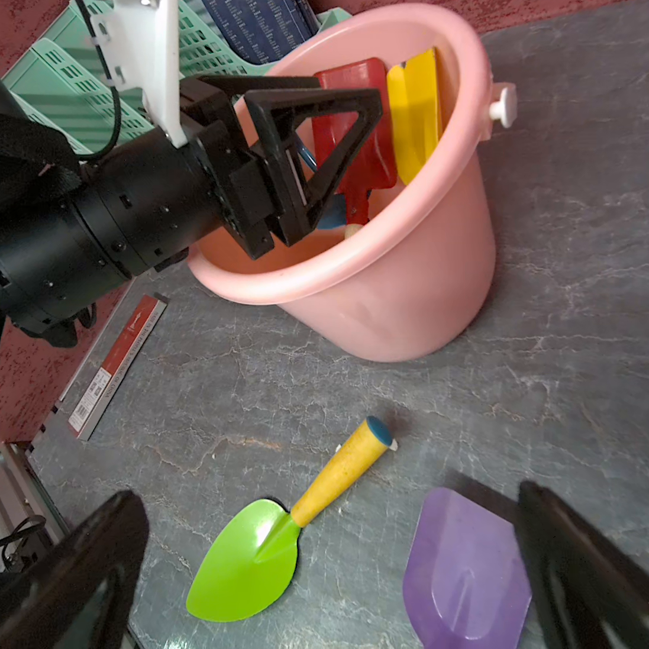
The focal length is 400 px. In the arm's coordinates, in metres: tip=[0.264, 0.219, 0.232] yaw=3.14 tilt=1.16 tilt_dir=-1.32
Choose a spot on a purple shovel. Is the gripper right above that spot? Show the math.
Purple shovel: pixel (464, 576)
Where the gripper would land: (503, 567)
Error right in the picture: about -0.026 m
Error up in the picture: about -0.003 m
Picture right, in the arm's axes = (cos(yaw), sin(yaw)) = (cos(3.14), sin(3.14)) = (-1.000, 0.002)
Picture up, in the arm's axes = (-sin(yaw), cos(yaw)) = (-0.002, -1.000)
Move = error right * picture right + error up * picture up = -0.026 * (-1.000, 0.002) + (-0.003) * (-0.002, -1.000) = (0.026, 0.003) m
New position = tip + move = (0.264, 0.219) + (0.026, 0.003) = (0.290, 0.222) m
Length of the move = sqrt(0.026^2 + 0.003^2) = 0.026 m
Lined up (within 0.02 m)? 0.026 >= 0.02, so no
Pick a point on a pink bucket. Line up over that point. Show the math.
Pink bucket: pixel (389, 290)
Where the gripper would land: (503, 567)
Error right in the picture: about -0.011 m
Error up in the picture: about 0.122 m
Picture right, in the arm's axes = (cos(yaw), sin(yaw)) = (cos(3.14), sin(3.14)) = (-1.000, 0.002)
Picture up, in the arm's axes = (-sin(yaw), cos(yaw)) = (-0.002, -1.000)
Move = error right * picture right + error up * picture up = -0.011 * (-1.000, 0.002) + 0.122 * (-0.002, -1.000) = (0.011, -0.122) m
New position = tip + move = (0.264, 0.219) + (0.011, -0.122) = (0.275, 0.097) m
Length of the move = sqrt(0.011^2 + (-0.122)^2) = 0.122 m
Lined up before moving (within 0.02 m)? 0.122 >= 0.02, so no
